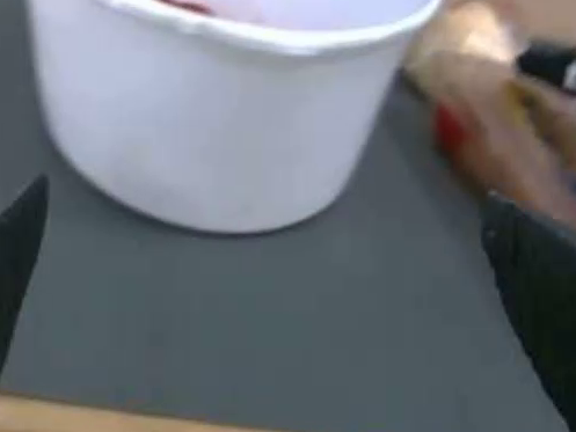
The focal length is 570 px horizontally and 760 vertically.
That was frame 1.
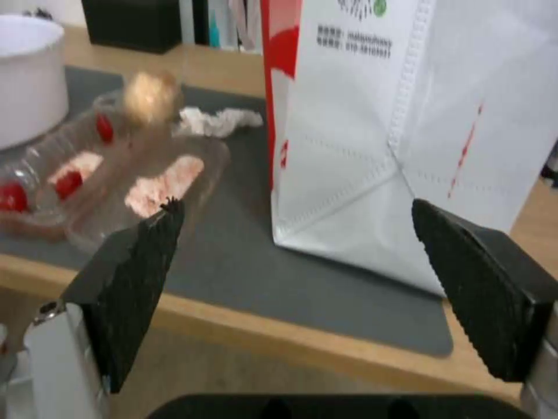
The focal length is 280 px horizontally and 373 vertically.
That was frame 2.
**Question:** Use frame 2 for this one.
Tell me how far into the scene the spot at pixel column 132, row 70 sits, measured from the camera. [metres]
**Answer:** 0.648

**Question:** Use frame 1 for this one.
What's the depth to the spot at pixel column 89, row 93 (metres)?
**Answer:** 0.237

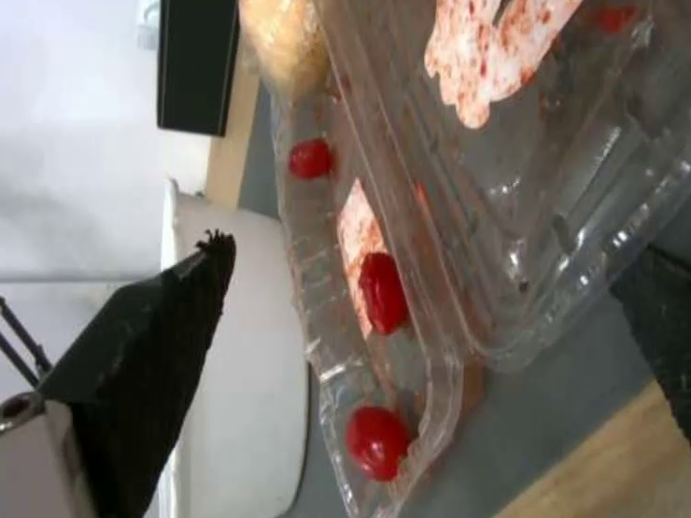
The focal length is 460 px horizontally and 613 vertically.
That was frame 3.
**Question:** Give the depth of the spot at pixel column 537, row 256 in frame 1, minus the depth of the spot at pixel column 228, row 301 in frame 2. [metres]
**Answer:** -0.149

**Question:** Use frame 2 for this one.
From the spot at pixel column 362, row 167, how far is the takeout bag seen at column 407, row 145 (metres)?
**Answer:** 0.037

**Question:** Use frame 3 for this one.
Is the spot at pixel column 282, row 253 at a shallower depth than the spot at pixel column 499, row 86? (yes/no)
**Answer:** No.

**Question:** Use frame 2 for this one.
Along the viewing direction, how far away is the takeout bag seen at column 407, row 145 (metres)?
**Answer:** 0.221

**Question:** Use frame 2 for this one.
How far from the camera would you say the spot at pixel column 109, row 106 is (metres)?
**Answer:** 0.454

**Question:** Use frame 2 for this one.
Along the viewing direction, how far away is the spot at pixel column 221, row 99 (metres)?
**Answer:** 0.559

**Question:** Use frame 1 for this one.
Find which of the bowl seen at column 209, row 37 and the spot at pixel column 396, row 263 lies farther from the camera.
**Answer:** spot at pixel column 396, row 263

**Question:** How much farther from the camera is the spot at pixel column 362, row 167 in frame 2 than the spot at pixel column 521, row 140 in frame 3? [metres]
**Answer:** 0.095

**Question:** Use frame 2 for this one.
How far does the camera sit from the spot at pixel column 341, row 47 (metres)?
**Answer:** 0.213

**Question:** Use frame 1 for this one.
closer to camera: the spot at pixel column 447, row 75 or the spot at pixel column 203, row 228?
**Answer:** spot at pixel column 203, row 228

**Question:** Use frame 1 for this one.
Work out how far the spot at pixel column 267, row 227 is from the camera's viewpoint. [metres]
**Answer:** 0.282

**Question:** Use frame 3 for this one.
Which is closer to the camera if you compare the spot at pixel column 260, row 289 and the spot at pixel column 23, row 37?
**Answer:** spot at pixel column 260, row 289

